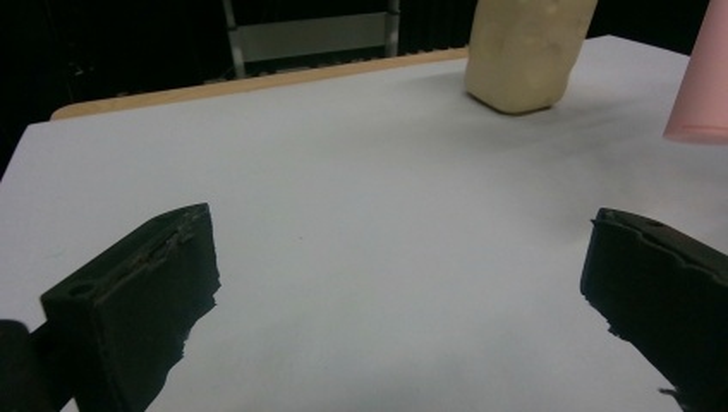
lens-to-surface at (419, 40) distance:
78.5 inches
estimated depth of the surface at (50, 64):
42.8 inches
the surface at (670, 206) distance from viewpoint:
10.1 inches
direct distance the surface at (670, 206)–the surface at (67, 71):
59.2 inches
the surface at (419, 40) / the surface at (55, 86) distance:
63.0 inches
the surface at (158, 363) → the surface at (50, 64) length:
56.0 inches
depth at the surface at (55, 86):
44.2 inches
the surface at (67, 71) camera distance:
45.3 inches
